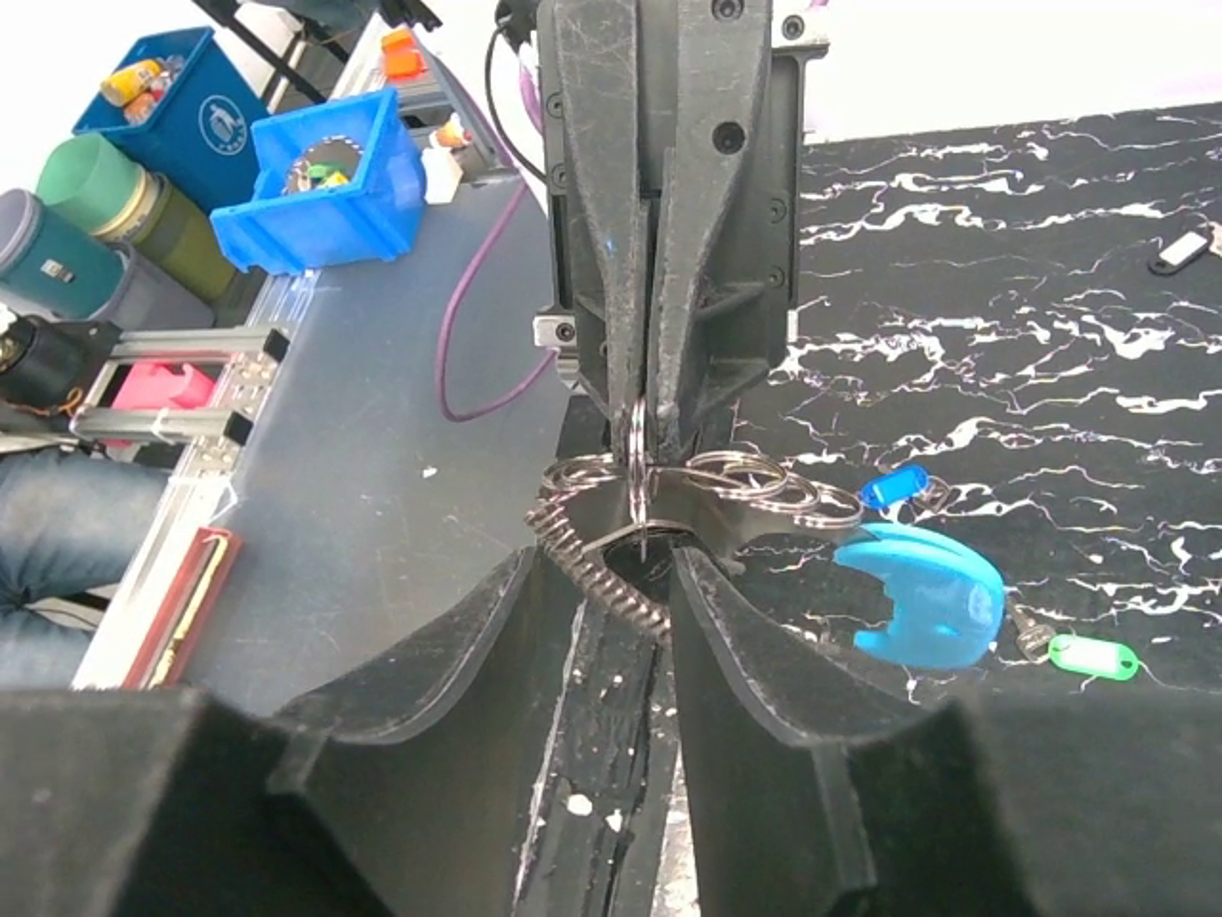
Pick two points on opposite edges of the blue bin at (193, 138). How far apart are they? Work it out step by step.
Real span: about 38.2 cm
Opposite edges: (157, 170), (225, 57)
Span in the image = sqrt((225 - 157)^2 + (170 - 57)^2) = 132 px
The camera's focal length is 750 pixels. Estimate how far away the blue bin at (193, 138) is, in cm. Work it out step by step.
Depth = focal length * real span / span in the image = 750 * 38.2 / 132 = 217.0 cm
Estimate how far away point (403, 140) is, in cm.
84.4
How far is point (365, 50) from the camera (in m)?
1.046
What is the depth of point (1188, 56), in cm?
62.5
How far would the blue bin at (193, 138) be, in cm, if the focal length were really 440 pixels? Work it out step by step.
Depth = focal length * real span / span in the image = 440 * 38.2 / 132 = 127.3 cm
